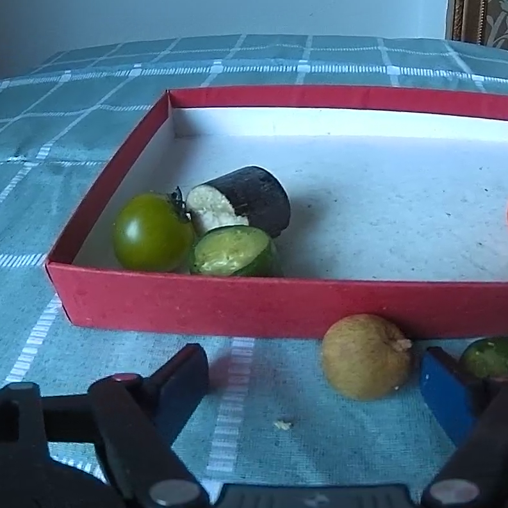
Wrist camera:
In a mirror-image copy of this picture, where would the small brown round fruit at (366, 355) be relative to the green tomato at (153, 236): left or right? Left
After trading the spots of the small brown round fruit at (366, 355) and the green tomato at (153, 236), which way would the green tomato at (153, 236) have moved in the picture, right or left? Right
